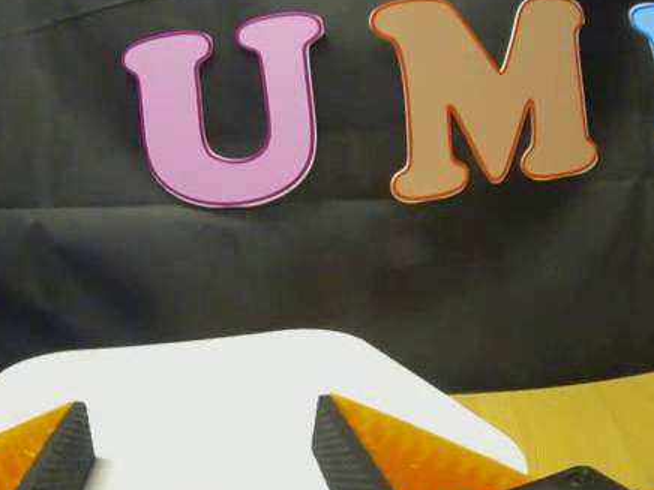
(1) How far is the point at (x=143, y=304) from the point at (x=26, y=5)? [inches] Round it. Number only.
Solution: 25
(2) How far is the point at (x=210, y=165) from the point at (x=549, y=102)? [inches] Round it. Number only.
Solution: 19
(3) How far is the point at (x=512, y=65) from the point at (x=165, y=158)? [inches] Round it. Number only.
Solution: 20
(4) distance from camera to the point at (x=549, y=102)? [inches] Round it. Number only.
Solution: 23
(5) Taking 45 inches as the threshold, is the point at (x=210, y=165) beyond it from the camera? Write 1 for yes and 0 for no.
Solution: 0
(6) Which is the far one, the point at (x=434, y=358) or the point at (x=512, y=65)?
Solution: point at (x=434, y=358)
